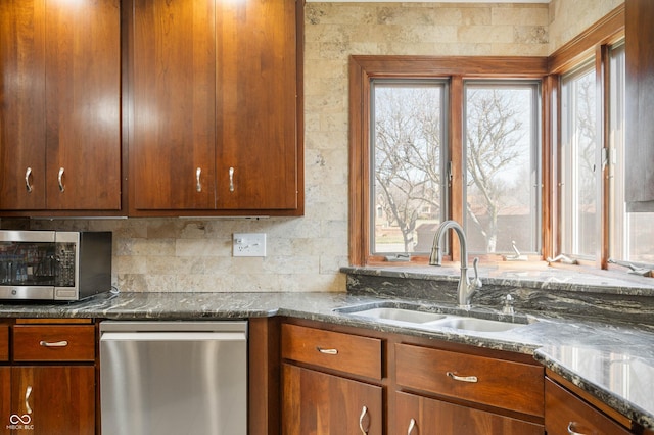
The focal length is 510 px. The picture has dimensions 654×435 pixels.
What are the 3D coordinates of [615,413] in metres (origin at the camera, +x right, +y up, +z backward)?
(0.64, -0.43, -1.12)

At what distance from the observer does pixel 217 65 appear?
2.42 metres

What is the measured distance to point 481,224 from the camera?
272cm

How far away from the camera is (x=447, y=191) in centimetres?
273

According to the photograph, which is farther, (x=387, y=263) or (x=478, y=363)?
(x=387, y=263)

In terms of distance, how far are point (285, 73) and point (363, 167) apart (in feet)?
2.12

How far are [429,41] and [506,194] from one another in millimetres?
913

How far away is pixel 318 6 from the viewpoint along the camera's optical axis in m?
2.69

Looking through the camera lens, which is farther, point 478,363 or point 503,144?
point 503,144

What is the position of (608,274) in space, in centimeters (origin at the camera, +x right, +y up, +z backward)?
(122, -25, -219)

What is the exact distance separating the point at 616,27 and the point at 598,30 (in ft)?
0.43

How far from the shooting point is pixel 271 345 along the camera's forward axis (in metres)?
2.18

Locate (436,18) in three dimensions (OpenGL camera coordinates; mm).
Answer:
(580, 1050, -2674)

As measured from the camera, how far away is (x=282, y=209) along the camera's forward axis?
244 centimetres

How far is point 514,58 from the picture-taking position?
265cm

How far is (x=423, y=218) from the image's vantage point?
275 centimetres

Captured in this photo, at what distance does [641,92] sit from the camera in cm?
148

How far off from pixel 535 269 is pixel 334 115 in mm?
1299

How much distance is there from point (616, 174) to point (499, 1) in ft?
3.60

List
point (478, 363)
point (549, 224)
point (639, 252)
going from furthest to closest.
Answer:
point (549, 224) → point (639, 252) → point (478, 363)

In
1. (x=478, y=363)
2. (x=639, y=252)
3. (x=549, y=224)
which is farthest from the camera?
(x=549, y=224)

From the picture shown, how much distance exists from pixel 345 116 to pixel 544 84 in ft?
3.49

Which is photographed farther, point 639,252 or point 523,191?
point 523,191
